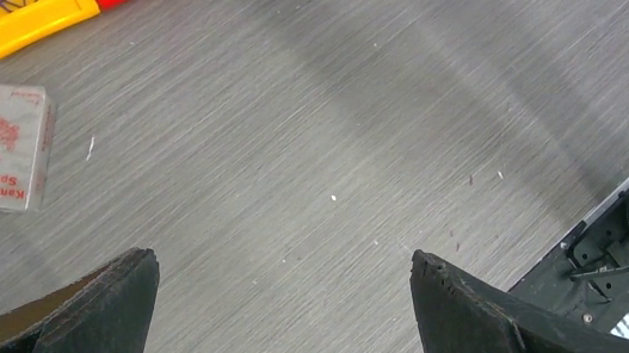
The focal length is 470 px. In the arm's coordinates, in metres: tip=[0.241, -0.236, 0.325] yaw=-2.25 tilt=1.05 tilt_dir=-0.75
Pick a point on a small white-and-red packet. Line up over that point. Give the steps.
Small white-and-red packet: pixel (7, 121)
Spot straight below the gripper: (245, 273)
Offset right in the image ~ -0.214 m
Offset up in the image ~ 0.133 m
Image right, in the arm's axes = (cos(yaw), sin(yaw)) = (cos(-2.25), sin(-2.25)) = (-0.628, -0.778)
Image up, in the arm's axes = (-sin(yaw), cos(yaw)) = (0.778, -0.628)
Move = offset right * image right + offset up * image up = -0.214 * (-0.628, -0.778) + 0.133 * (0.778, -0.628) = (0.238, 0.083) m
Goal = tip + move = (0.241, -0.236) + (0.238, 0.083) = (0.479, -0.153) m
Length of the move = sqrt(0.238**2 + 0.083**2) = 0.252 m
Already lined up (within 0.02 m)? 0.252 >= 0.02, so no
